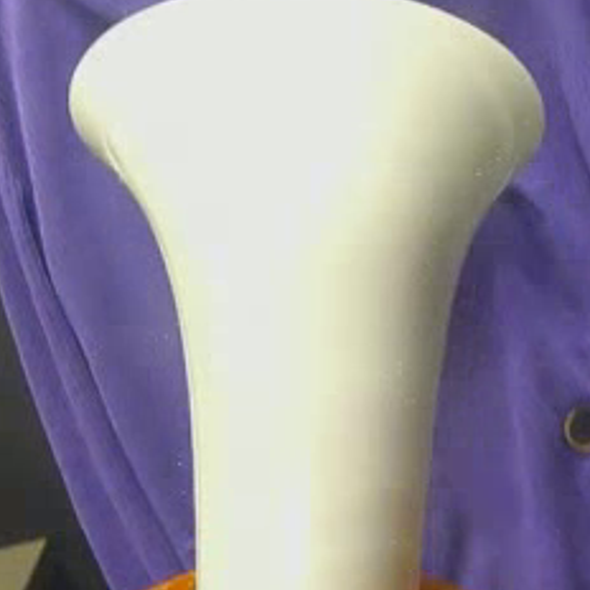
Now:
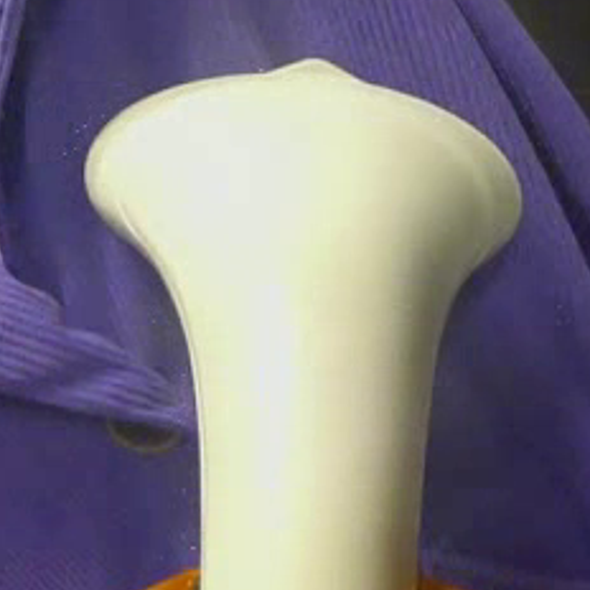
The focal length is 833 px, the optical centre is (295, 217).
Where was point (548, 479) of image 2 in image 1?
out of view
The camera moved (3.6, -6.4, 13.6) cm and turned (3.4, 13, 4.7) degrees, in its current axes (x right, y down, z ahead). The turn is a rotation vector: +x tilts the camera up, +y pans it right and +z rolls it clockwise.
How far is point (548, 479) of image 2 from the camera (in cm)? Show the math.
Same point in image 1: out of view, so can't triangulate
Depth by eye ≈ 21.9 cm
